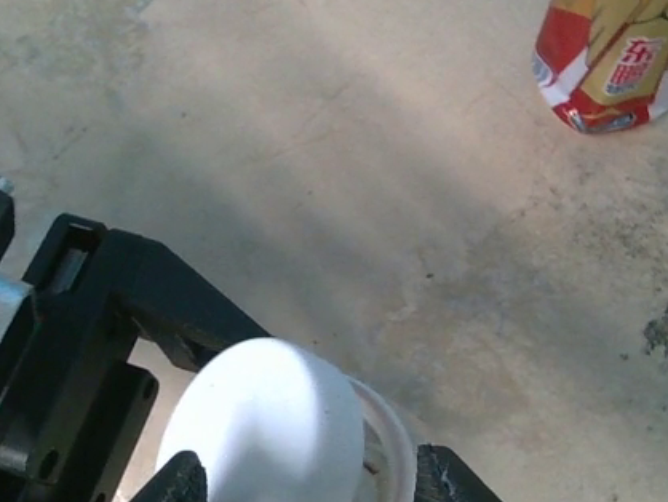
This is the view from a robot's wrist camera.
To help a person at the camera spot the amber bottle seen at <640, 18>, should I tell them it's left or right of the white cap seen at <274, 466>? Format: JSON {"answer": "right"}
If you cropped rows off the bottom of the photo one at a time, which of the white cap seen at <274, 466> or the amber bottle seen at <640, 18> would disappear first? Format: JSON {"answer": "the white cap"}
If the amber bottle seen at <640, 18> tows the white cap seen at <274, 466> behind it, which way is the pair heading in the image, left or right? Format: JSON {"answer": "right"}
